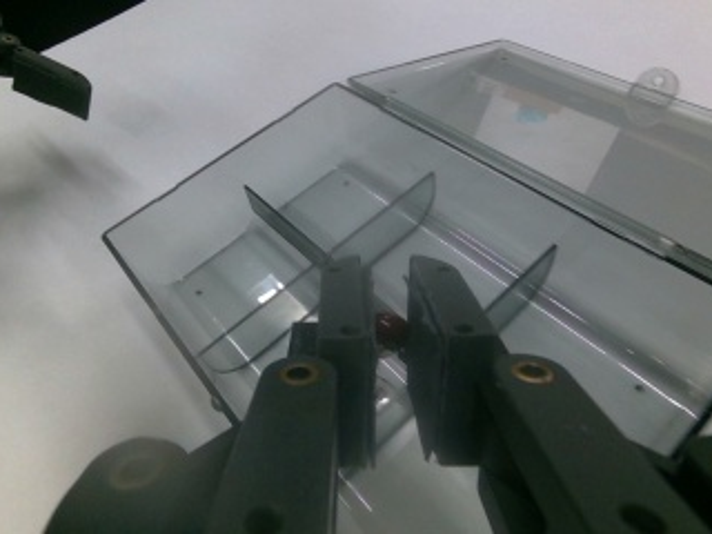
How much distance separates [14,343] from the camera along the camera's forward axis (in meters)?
0.22

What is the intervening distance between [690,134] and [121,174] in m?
0.30

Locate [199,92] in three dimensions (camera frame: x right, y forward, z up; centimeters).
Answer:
(-10.5, 31.9, 11.7)

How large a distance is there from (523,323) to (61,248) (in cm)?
23.0

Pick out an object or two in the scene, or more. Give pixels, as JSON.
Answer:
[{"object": "small dark-red bead", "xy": [390, 325]}]

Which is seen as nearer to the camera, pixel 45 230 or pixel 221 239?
pixel 221 239

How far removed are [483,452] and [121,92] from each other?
357 mm

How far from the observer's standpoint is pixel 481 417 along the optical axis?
71mm

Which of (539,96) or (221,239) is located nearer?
(221,239)

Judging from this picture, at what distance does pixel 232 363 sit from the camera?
191 mm

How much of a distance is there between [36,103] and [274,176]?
0.808 feet

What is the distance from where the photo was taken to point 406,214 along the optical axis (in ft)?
0.67

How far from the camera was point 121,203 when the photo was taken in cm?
26.3

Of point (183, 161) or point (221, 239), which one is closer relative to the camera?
point (221, 239)

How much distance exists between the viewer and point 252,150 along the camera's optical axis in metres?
0.21

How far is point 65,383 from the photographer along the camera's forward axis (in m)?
0.20

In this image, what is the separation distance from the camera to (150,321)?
0.21m

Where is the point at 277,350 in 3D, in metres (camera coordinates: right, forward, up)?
(-0.031, 0.191, -0.033)
